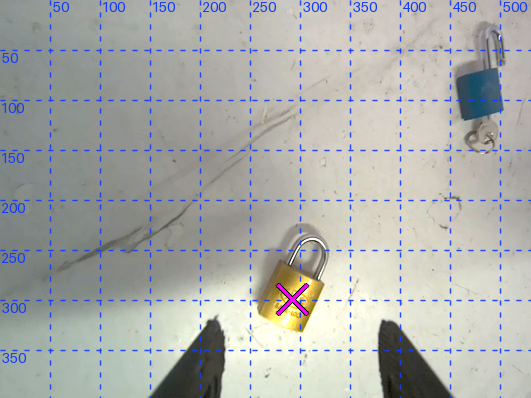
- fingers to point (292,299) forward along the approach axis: 4 cm
